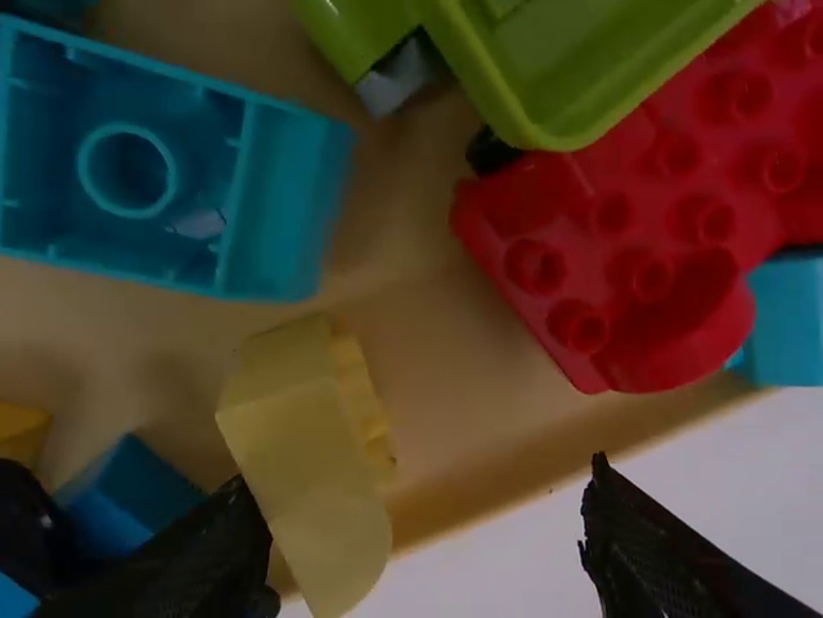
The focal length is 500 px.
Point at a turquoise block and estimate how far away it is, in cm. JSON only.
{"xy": [278, 193], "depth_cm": 8.1}
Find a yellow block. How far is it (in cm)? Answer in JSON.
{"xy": [302, 443], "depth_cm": 8.2}
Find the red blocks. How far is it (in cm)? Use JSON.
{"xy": [552, 245], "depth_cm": 8.9}
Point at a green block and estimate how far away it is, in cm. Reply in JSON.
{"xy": [580, 72], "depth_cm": 7.0}
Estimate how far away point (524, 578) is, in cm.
14.7
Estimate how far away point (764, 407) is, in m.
0.148
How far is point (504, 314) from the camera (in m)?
0.115
